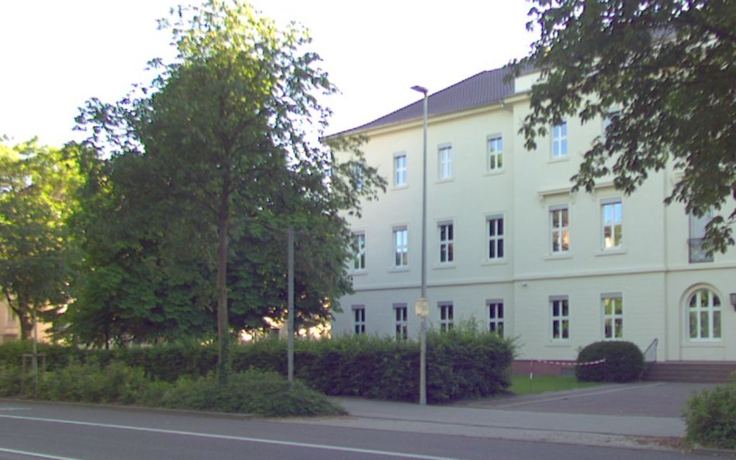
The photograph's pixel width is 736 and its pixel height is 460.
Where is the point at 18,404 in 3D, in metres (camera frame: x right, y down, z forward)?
(-10.16, 4.96, 24.03)

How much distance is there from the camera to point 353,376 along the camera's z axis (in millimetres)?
24000

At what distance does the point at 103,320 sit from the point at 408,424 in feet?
67.5

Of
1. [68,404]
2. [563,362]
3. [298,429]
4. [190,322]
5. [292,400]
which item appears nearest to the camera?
[298,429]

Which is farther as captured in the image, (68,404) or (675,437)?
(68,404)

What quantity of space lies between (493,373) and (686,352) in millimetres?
13282

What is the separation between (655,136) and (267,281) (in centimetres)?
2221

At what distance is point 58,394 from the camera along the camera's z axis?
23.3 metres

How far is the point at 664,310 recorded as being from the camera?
33734 mm

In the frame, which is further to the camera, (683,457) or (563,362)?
(563,362)

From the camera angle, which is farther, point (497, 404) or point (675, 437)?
point (497, 404)

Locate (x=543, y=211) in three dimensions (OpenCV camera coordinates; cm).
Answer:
(816, -84, 3826)

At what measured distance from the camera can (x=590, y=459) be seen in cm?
1099

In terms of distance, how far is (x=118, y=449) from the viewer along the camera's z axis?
12.0m

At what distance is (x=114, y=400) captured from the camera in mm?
22384

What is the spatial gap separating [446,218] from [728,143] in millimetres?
30107

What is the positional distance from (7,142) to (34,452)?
41413mm

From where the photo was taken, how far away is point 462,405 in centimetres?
2256

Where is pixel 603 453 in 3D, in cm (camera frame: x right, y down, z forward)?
(348, 320, 1175)

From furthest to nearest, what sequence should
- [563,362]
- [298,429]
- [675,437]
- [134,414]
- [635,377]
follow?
1. [563,362]
2. [635,377]
3. [134,414]
4. [298,429]
5. [675,437]

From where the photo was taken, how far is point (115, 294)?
35.3m

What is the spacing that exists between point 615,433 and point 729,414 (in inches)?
141

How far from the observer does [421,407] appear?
870 inches
